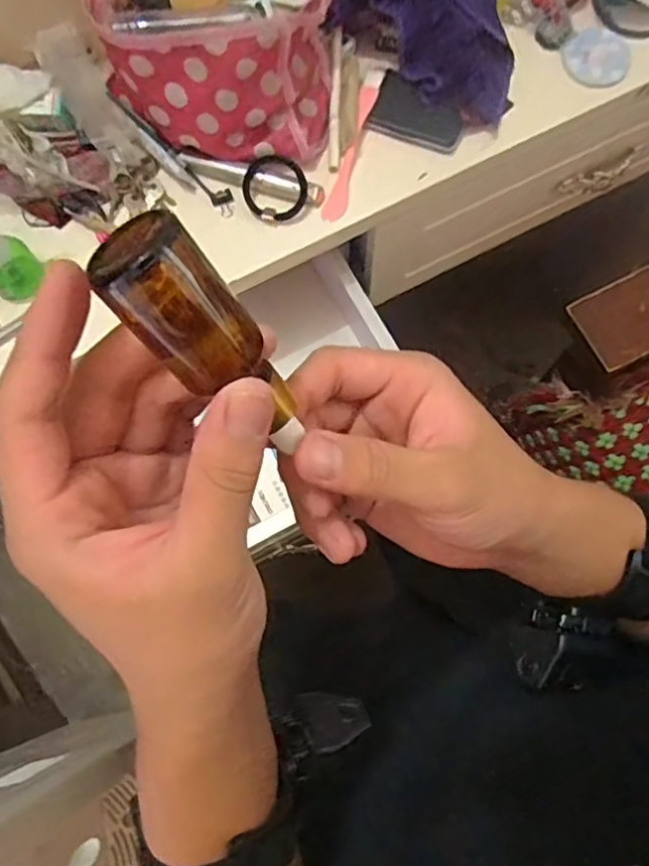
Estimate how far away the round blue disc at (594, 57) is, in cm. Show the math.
Opposite edges: (560, 56), (631, 56)
Physical size ~ 6.5 cm
Size in the image = 631 - 560 = 71 px
Focal length ~ 610 px
Distance = focal length * physical size / size in the image = 610 * 6.5 / 71 = 55.8 cm
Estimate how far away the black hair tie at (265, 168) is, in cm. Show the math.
Opposite edges: (275, 153), (275, 224)
Physical size ~ 6.0 cm
Size in the image = 224 - 153 = 71 px
Distance = focal length * physical size / size in the image = 610 * 6.0 / 71 = 51.5 cm
